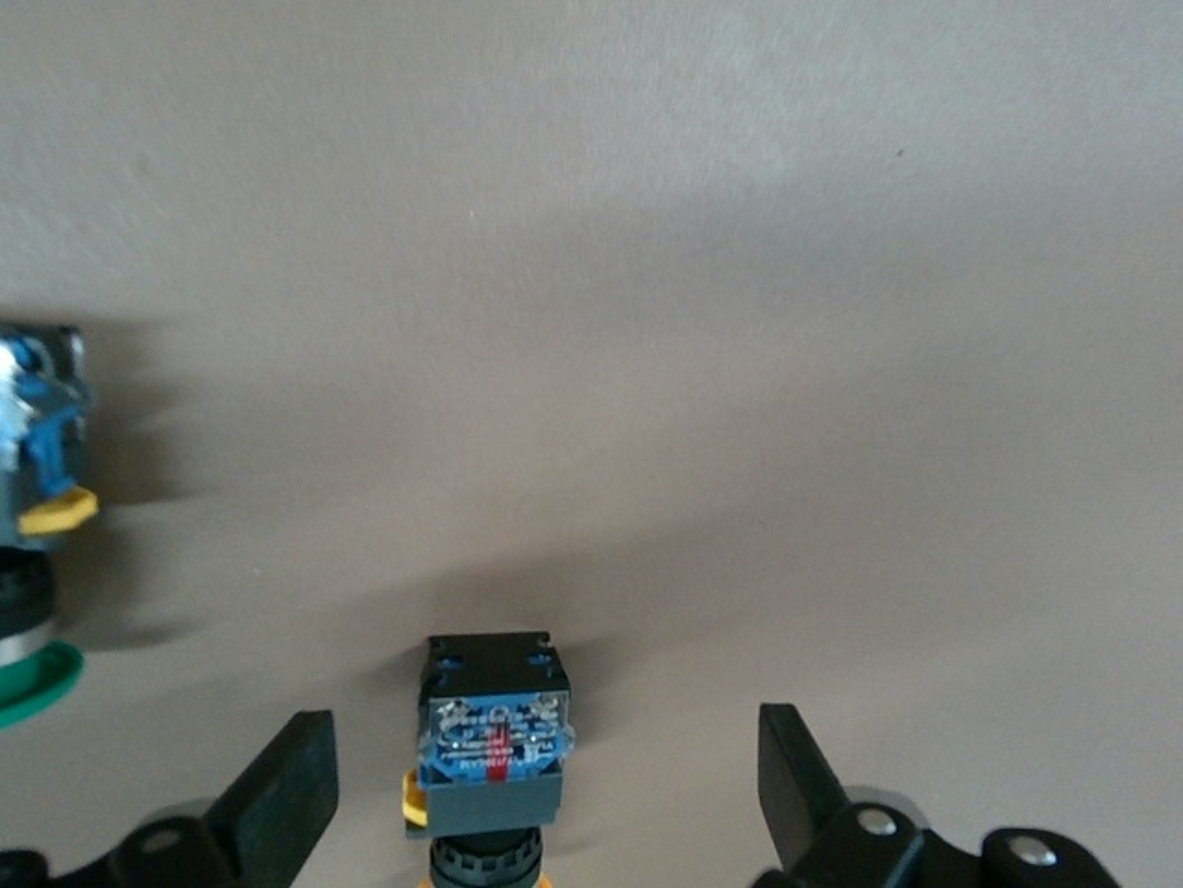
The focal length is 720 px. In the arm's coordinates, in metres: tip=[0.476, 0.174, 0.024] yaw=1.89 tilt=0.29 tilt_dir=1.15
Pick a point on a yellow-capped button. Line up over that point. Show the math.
Yellow-capped button: pixel (492, 731)
Where the gripper would land: (545, 698)
Error right in the image ≈ -0.014 m
Error up in the image ≈ -0.006 m
Image right, in the arm's axes = (cos(yaw), sin(yaw)) = (cos(1.89), sin(1.89)) = (-0.314, 0.949)
Image up, in the arm's axes = (-sin(yaw), cos(yaw)) = (-0.949, -0.314)
Move = error right · image right + error up · image up = -0.014 · (-0.314, 0.949) + (-0.006) · (-0.949, -0.314) = (0.010, -0.011) m
Goal = tip + move = (0.476, 0.174) + (0.010, -0.011) = (0.486, 0.163) m
Distance to move = √(0.010² + (-0.011)²) = 0.015 m
Lined up before moving (within 0.02 m)? 0.015 < 0.02, so yes
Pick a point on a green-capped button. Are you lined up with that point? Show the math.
Green-capped button: pixel (34, 555)
Where the gripper would land: (545, 698)
Error right in the image ≈ -0.102 m
Error up in the image ≈ 0.048 m
Image right, in the arm's axes = (cos(yaw), sin(yaw)) = (cos(1.89), sin(1.89)) = (-0.314, 0.949)
Image up, in the arm's axes = (-sin(yaw), cos(yaw)) = (-0.949, -0.314)
Move = error right · image right + error up · image up = -0.102 · (-0.314, 0.949) + 0.048 · (-0.949, -0.314) = (-0.014, -0.112) m
Goal = tip + move = (0.476, 0.174) + (-0.014, -0.112) = (0.462, 0.062) m
Distance to move = √((-0.014)² + (-0.112)²) = 0.113 m
Lined up (within 0.02 m)? 0.113 ≥ 0.02, so no
